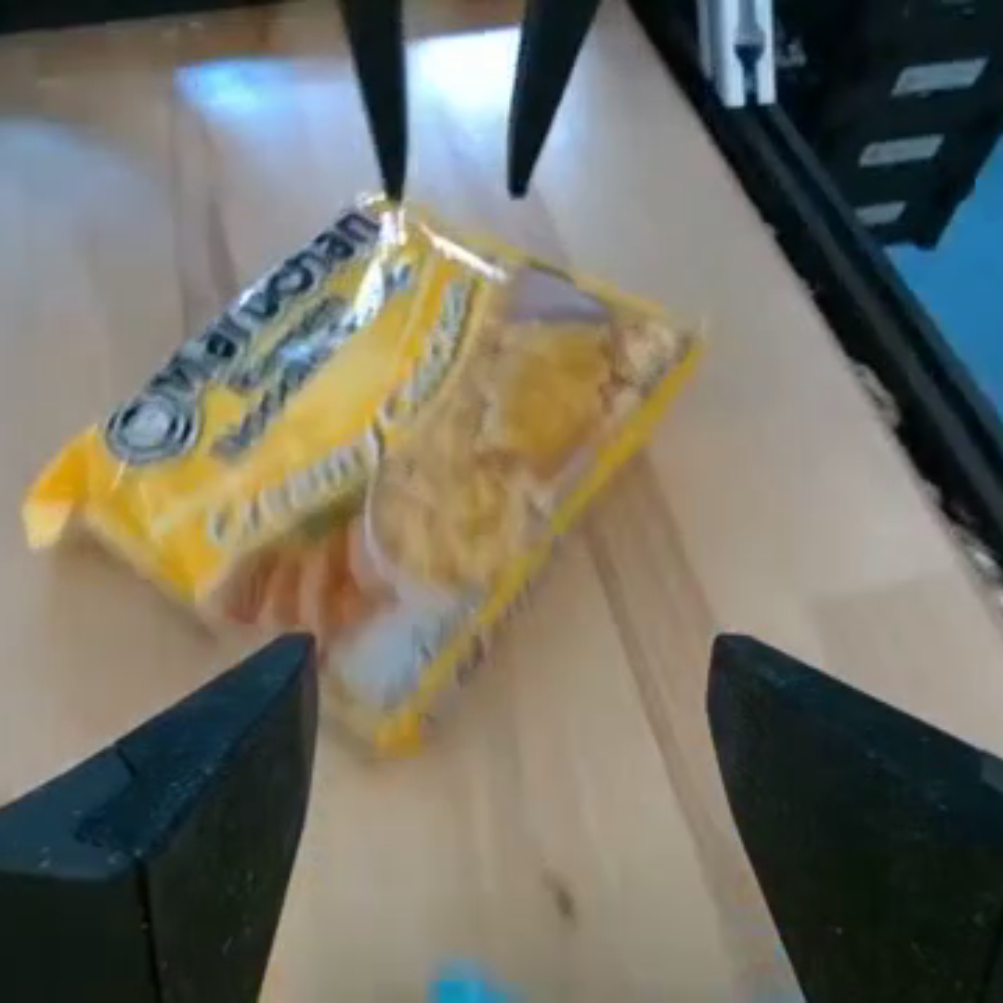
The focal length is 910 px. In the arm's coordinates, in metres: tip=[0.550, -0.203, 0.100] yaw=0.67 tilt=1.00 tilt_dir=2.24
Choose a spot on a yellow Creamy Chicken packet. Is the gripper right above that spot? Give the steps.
Yellow Creamy Chicken packet: pixel (341, 475)
Going straight down, the gripper lands at: (471, 885)
Offset right in the picture ~ -0.029 m
Offset up in the picture ~ 0.079 m
Picture right, in the arm's axes = (cos(yaw), sin(yaw)) = (cos(0.67), sin(0.67)) = (0.784, 0.621)
Picture up, in the arm's axes = (-sin(yaw), cos(yaw)) = (-0.621, 0.784)
Move = offset right * picture right + offset up * picture up = -0.029 * (0.784, 0.621) + 0.079 * (-0.621, 0.784) = (-0.072, 0.044) m
Target = tip + move = (0.550, -0.203) + (-0.072, 0.044) = (0.478, -0.159) m
Length of the move = sqrt((-0.072)**2 + 0.044**2) = 0.084 m
Lined up (within 0.02 m)? 0.084 >= 0.02, so no
